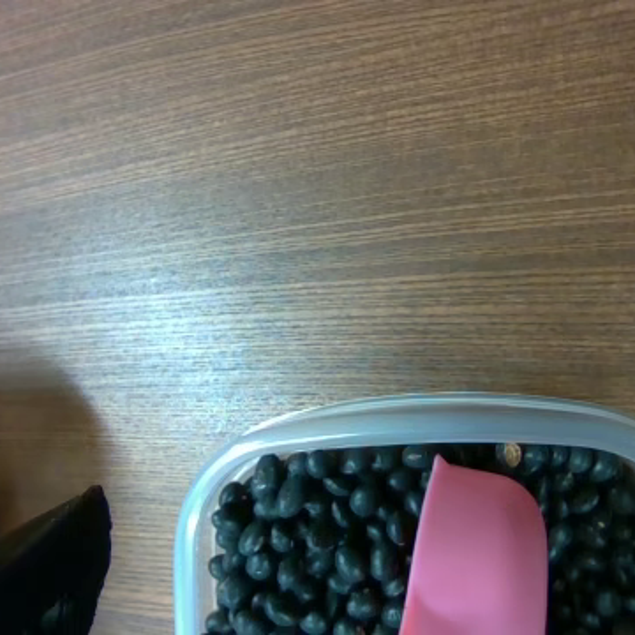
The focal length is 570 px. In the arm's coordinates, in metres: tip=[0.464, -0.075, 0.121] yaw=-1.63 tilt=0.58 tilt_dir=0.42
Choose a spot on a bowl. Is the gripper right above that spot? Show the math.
Bowl: pixel (461, 417)
Going straight down, the gripper lands at: (464, 456)
Offset right in the picture: about 0.002 m
Offset up in the picture: about 0.013 m
Picture right, in the arm's axes = (cos(yaw), sin(yaw)) = (cos(-1.63), sin(-1.63)) = (-0.059, -0.998)
Picture up, in the arm's axes = (-sin(yaw), cos(yaw)) = (0.998, -0.059)
Move = offset right * picture right + offset up * picture up = 0.002 * (-0.059, -0.998) + 0.013 * (0.998, -0.059) = (0.013, -0.003) m
Goal = tip + move = (0.464, -0.075) + (0.013, -0.003) = (0.477, -0.078) m
Length of the move = sqrt(0.013^2 + (-0.003)^2) = 0.013 m
Lined up (within 0.02 m)? 0.013 < 0.02, so yes
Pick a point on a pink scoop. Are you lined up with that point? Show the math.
Pink scoop: pixel (477, 574)
Going straight down, the gripper lands at: (464, 456)
Offset right in the picture: about 0.007 m
Offset up in the picture: about -0.025 m
Picture right, in the arm's axes = (cos(yaw), sin(yaw)) = (cos(-1.63), sin(-1.63)) = (-0.059, -0.998)
Picture up, in the arm's axes = (-sin(yaw), cos(yaw)) = (0.998, -0.059)
Move = offset right * picture right + offset up * picture up = 0.007 * (-0.059, -0.998) + (-0.025) * (0.998, -0.059) = (-0.025, -0.006) m
Goal = tip + move = (0.464, -0.075) + (-0.025, -0.006) = (0.439, -0.081) m
Length of the move = sqrt((-0.025)^2 + (-0.006)^2) = 0.026 m
Lined up (within 0.02 m)? 0.026 >= 0.02, so no
